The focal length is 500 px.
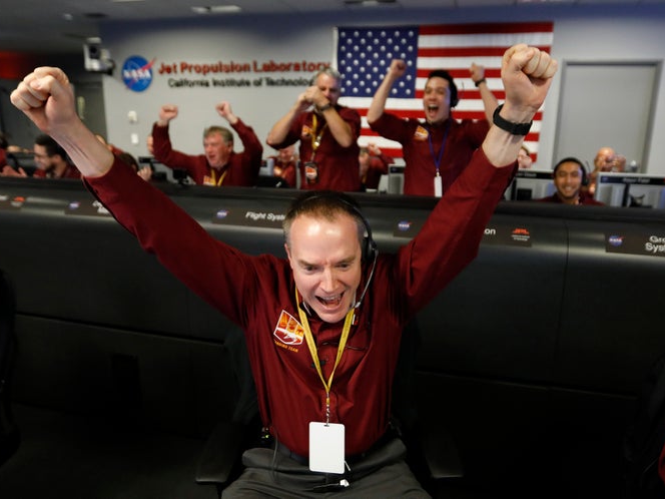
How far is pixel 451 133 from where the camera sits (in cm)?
270

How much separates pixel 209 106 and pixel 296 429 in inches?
271

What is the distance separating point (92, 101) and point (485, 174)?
12.2 metres

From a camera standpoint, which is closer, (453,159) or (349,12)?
(453,159)

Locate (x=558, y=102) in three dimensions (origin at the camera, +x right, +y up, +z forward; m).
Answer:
(2.75, 1.79, 6.12)

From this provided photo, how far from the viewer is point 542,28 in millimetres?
5922

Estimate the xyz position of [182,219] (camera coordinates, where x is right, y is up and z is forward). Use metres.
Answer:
(-0.34, 0.07, 1.14)

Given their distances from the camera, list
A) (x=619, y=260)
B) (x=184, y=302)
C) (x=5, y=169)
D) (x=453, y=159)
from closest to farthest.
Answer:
(x=619, y=260), (x=184, y=302), (x=453, y=159), (x=5, y=169)

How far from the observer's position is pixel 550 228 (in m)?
1.64

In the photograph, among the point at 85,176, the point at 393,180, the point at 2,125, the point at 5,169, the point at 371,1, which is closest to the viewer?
the point at 85,176

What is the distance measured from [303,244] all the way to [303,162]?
195 cm

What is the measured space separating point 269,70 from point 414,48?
2017 mm

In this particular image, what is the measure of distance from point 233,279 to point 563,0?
5819 millimetres

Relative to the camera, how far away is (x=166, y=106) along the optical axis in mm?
2869

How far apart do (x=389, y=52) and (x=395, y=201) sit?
5.17 meters

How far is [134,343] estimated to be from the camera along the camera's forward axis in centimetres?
214

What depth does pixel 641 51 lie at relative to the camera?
578 centimetres

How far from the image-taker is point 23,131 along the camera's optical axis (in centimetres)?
1202

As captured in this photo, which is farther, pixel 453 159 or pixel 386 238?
pixel 453 159

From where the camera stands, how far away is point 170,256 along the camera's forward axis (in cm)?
112

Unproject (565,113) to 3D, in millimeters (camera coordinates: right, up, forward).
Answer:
(2887, 1683, 6221)

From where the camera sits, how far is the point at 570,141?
249 inches

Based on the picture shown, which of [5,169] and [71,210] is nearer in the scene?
[71,210]
